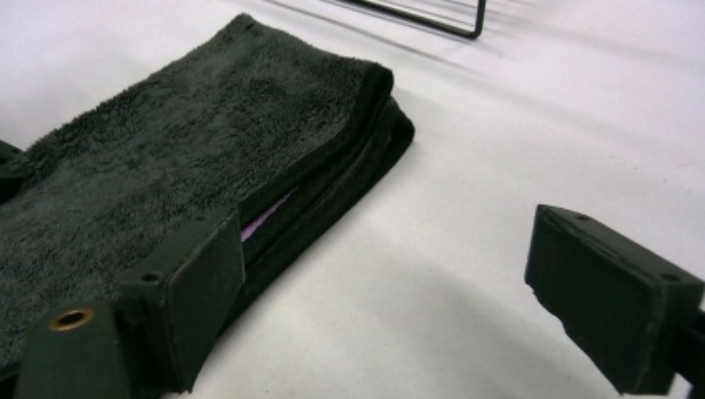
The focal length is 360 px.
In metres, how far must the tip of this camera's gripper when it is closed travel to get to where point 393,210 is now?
0.05

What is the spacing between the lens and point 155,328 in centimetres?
6.2

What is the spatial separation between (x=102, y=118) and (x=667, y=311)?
0.804 ft

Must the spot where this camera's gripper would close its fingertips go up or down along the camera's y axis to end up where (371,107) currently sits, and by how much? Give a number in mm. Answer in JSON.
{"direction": "up", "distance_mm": 51}

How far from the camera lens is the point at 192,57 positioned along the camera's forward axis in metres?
0.23

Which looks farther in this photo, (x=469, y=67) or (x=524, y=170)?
(x=469, y=67)

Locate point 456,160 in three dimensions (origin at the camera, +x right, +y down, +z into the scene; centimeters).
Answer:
(5.0, -1.8, 17.2)

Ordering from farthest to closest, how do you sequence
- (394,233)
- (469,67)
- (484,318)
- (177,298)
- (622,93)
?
(469,67) > (622,93) > (394,233) > (484,318) > (177,298)

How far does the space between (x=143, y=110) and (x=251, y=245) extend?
0.383 feet

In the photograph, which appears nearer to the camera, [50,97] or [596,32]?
[596,32]

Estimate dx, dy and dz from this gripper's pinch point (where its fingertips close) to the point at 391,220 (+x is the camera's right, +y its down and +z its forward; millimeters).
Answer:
(9, 3, 46)

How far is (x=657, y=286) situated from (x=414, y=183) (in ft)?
0.37

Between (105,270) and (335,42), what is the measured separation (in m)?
0.19

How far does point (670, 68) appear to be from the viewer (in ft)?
0.60

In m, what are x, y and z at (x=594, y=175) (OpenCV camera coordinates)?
(0.105, -0.010, 0.155)

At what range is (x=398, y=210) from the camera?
0.529ft

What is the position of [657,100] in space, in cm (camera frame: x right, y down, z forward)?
(14.7, -4.7, 17.3)

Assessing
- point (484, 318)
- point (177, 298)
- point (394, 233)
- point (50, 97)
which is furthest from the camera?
point (50, 97)

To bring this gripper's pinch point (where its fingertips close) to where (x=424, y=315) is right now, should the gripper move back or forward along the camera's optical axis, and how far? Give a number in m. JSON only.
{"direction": "forward", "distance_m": 0.021}

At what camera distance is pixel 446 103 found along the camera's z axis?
19.4 cm

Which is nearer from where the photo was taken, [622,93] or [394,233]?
[394,233]

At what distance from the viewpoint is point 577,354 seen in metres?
0.12

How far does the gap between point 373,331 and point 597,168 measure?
0.393ft

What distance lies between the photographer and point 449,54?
0.22 m

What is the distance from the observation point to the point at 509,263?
0.457ft

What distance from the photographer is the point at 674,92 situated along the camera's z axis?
6.86 inches

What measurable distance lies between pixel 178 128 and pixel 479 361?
0.575ft
